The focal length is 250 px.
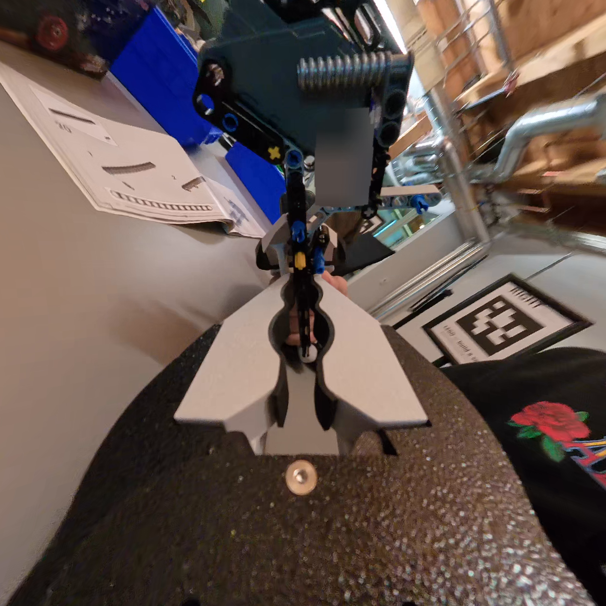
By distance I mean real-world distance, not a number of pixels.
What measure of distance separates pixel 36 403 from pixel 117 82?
1.574 ft

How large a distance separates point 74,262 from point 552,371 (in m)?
0.473

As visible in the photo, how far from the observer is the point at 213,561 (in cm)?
4.0

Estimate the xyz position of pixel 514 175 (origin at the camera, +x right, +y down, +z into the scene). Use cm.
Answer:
(249.3, -149.9, 299.9)

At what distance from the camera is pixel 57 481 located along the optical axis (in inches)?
3.31

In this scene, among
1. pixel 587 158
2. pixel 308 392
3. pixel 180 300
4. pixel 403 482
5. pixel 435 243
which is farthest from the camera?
pixel 435 243

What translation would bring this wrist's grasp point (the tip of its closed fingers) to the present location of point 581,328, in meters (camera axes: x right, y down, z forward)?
(0.667, 0.074, 0.455)

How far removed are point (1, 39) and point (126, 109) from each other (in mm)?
140

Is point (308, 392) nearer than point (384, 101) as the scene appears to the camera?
No

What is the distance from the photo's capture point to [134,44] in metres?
0.351

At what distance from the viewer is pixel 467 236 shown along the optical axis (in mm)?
3892

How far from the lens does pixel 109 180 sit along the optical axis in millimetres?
205

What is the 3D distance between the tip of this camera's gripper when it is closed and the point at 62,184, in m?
0.167

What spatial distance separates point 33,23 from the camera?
206 mm

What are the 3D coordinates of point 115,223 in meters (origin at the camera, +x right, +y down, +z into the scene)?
(-0.135, -0.057, 0.183)

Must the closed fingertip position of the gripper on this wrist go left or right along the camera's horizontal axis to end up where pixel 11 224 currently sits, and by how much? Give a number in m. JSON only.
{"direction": "left", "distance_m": 0.140}

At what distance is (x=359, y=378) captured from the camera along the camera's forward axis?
0.075 meters

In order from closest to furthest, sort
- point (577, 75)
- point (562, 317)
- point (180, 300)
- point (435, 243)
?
point (180, 300) → point (562, 317) → point (577, 75) → point (435, 243)

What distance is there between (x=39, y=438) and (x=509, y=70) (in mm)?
3978

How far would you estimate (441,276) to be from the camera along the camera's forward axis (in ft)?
12.603

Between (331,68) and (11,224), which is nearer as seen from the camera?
(331,68)

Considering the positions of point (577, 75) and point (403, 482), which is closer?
point (403, 482)

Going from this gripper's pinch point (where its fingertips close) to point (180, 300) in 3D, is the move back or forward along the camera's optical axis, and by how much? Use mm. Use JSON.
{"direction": "forward", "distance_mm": 38}

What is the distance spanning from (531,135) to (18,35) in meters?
3.319

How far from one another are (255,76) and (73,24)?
305 millimetres

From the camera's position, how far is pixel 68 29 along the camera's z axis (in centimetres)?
23.1

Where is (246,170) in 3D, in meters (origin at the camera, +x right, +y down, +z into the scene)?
(-0.166, -0.389, 0.747)
